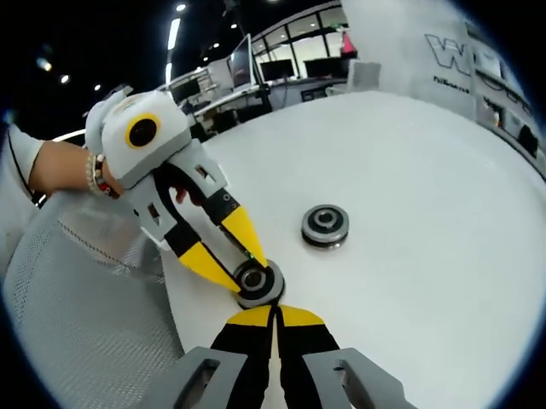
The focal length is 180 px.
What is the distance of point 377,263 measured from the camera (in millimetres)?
128

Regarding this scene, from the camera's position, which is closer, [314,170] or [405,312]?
[405,312]

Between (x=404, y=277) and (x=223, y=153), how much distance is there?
0.402m

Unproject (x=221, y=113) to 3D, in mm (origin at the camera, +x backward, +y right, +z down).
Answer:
(-3118, -1100, -2104)

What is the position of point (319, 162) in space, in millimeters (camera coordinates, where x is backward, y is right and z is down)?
(-258, 67, -83)

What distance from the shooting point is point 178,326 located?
12.6 centimetres

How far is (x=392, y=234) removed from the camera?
5.59 inches

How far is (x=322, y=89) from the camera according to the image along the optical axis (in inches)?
65.97

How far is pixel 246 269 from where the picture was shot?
13.5 cm

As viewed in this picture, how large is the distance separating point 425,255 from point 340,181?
0.134 m

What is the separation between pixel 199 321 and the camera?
0.128m

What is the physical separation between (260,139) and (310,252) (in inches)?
12.83

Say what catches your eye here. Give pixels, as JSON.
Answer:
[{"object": "mesh chair", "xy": [78, 308]}, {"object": "dark rubber ring", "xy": [277, 289]}]

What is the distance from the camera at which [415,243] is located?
0.418 ft

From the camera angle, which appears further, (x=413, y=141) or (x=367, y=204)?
(x=413, y=141)

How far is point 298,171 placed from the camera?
251 mm

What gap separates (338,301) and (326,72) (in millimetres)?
3385
